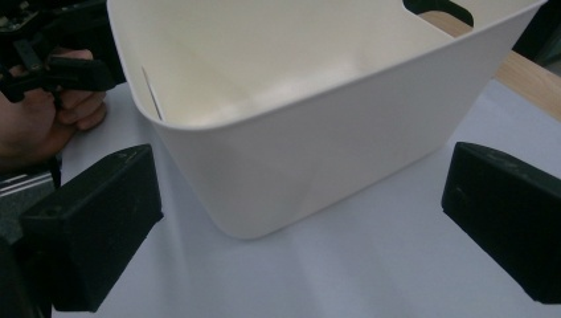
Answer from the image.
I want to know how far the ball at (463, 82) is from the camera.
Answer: not in this picture
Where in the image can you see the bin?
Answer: (318, 145)
